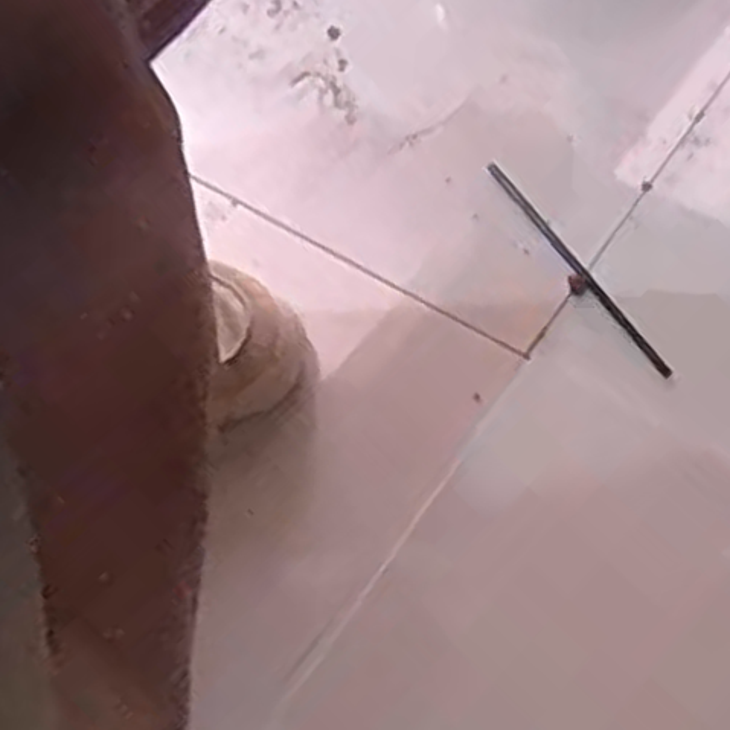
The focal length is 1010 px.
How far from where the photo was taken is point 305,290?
688mm

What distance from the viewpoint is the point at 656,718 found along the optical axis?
656mm

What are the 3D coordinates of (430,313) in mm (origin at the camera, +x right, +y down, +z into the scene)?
(45, -33, 646)

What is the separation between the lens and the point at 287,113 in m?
0.761

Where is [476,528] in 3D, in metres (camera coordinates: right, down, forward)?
(0.081, 0.114, 0.707)

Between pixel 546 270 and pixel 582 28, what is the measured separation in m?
0.392

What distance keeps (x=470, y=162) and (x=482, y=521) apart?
25.3cm

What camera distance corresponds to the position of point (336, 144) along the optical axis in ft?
2.414

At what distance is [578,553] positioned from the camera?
2.216ft

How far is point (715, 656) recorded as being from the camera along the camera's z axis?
0.633 meters

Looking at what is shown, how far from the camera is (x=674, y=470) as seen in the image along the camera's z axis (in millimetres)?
605

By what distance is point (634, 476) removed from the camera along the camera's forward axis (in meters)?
0.631

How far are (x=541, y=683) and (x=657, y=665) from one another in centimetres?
8.4

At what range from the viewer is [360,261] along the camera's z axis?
67.2 centimetres

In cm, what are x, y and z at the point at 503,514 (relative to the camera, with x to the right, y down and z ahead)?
(9.9, 10.4, 69.6)
